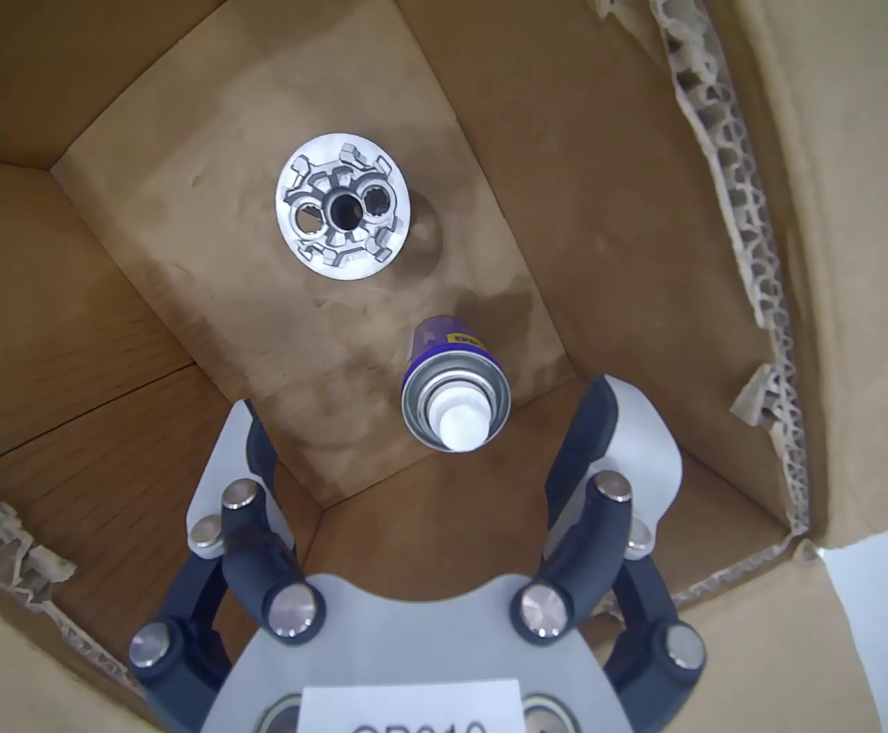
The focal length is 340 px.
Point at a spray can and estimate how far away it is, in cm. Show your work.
Location: (449, 375)
Edge pixels: (404, 373), (511, 399)
Span in pixels = sqrt((511 - 404)^2 + (399 - 373)^2) = 110 px
Physical span: about 4.2 cm
Distance = focal length * physical span / span in pixels = 340 * 4.2 / 110 = 13.0 cm
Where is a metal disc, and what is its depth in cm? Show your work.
Location: (343, 207)
Edge pixels: (342, 133), (342, 279)
Span in pixels = 279 - 133 = 146 px
Physical span: about 6.1 cm
Distance = focal length * physical span / span in pixels = 340 * 6.1 / 146 = 14.2 cm
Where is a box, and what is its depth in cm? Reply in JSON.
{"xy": [104, 335], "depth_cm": 17.1}
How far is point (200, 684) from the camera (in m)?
0.059
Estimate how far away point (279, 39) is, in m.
0.162
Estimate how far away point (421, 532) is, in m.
0.187
